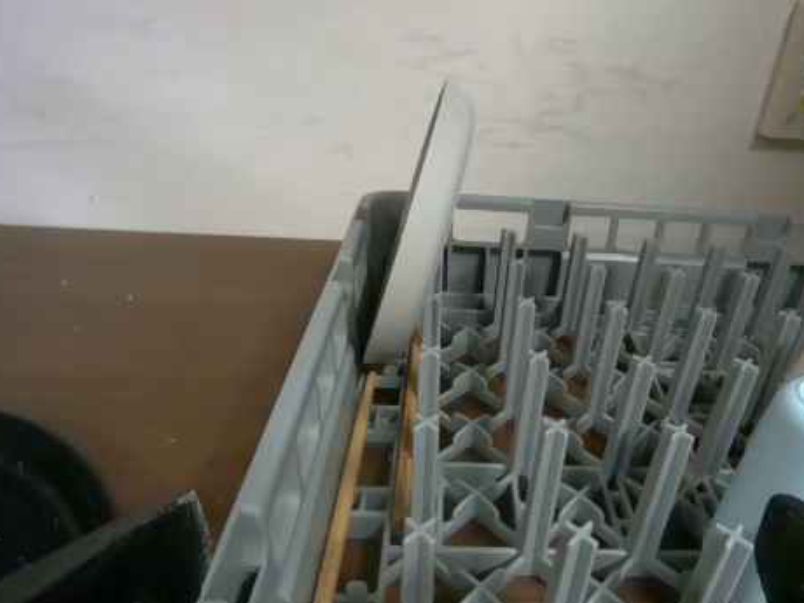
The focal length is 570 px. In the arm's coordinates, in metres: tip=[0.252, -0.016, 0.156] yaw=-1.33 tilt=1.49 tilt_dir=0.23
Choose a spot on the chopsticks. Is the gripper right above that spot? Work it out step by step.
Chopsticks: pixel (343, 507)
Going straight down, the gripper lands: below the image
Offset right in the image ~ -0.055 m
Offset up in the image ~ 0.130 m
Image right, in the arm's axes = (cos(yaw), sin(yaw)) = (cos(-1.33), sin(-1.33)) = (0.238, -0.971)
Image up, in the arm's axes = (-sin(yaw), cos(yaw)) = (0.971, 0.238)
Move = offset right * image right + offset up * image up = -0.055 * (0.238, -0.971) + 0.130 * (0.971, 0.238) = (0.113, 0.084) m
Target = tip + move = (0.252, -0.016) + (0.113, 0.084) = (0.365, 0.068) m
Length of the move = sqrt(0.113**2 + 0.084**2) = 0.141 m
Lined up (within 0.02 m)? 0.141 >= 0.02, so no
